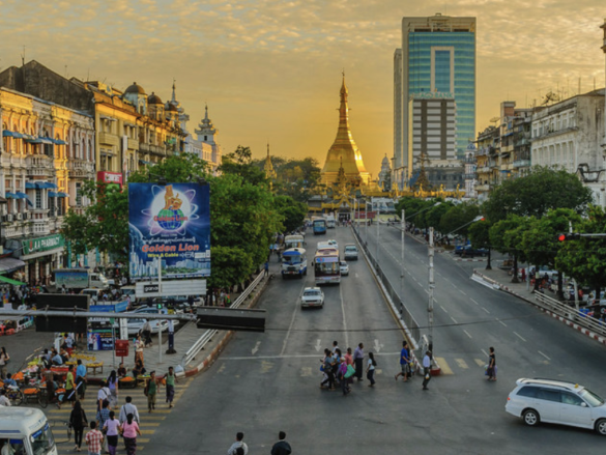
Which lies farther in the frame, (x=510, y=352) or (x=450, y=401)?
(x=510, y=352)

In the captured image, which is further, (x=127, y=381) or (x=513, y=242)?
(x=513, y=242)

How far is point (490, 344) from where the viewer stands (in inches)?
1622

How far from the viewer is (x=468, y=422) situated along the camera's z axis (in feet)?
86.7

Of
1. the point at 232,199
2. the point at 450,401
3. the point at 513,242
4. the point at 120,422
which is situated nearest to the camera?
the point at 120,422

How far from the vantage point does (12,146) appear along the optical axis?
56.7m

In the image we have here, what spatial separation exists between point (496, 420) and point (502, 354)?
12.1 metres

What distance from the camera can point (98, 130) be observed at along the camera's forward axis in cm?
7294

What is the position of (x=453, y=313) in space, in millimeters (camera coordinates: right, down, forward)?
(8919, 5106, 51616)

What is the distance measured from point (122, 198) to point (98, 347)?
12952mm

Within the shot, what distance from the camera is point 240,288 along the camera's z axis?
6285cm

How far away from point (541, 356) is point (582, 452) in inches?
583

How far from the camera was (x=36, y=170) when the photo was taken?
197 feet

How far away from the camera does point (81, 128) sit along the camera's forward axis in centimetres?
6901

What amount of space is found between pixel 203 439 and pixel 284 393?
265 inches

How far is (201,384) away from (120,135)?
165ft

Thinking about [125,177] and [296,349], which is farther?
[125,177]

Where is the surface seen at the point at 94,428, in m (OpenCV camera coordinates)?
(-5.13, 4.96, 21.70)

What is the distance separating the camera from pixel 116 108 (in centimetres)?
7657

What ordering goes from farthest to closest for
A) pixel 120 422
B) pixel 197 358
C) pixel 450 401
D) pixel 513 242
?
1. pixel 513 242
2. pixel 197 358
3. pixel 450 401
4. pixel 120 422

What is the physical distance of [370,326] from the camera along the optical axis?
46940 millimetres

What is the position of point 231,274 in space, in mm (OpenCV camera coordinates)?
(-3935, 2577, 48409)

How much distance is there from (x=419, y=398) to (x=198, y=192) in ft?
52.7
